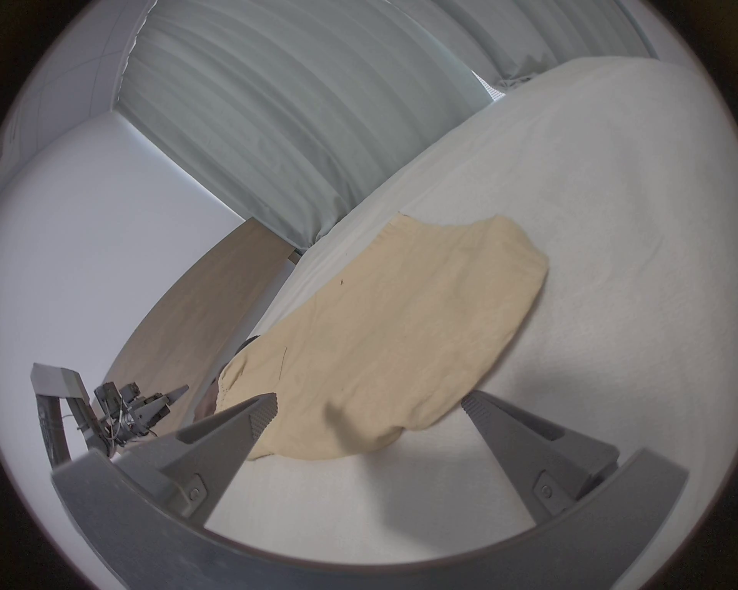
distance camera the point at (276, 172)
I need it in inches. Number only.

38.8

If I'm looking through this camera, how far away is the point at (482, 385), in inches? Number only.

3.1

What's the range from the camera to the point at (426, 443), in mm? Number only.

80

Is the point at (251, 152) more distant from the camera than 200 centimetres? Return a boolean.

False

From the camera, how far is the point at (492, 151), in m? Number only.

0.231

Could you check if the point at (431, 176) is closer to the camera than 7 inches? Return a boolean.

False

